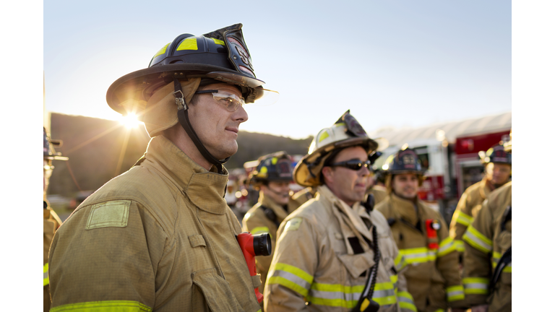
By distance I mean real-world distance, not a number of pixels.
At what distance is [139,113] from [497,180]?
653 cm

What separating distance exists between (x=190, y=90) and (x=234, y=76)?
9.5 inches

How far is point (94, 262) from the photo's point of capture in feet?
3.61

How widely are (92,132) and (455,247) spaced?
202 inches

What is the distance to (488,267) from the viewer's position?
13.8ft

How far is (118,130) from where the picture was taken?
364 cm

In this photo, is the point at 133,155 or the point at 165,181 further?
the point at 133,155

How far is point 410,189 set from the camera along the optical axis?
16.1 ft

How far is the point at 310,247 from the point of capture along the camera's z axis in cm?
261

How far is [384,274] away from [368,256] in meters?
0.23

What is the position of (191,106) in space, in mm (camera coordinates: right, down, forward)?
(-453, -260, 1710)

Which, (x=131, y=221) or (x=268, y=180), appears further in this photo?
(x=268, y=180)

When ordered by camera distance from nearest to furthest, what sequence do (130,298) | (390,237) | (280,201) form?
(130,298)
(390,237)
(280,201)

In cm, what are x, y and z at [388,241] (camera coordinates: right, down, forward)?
(105, 81, 308)

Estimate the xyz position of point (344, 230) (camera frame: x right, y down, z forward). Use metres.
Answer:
(0.57, 0.63, 2.79)

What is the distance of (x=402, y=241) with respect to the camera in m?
4.41

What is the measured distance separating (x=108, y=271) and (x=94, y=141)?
4.50m

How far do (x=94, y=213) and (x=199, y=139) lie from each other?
2.00 ft

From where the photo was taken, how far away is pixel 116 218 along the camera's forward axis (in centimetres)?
120

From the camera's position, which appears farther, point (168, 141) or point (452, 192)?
point (452, 192)

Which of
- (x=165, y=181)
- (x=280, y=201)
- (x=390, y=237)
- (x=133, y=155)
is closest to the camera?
(x=165, y=181)

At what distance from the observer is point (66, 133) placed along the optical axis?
4.87m

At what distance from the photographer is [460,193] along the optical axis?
43.9 ft
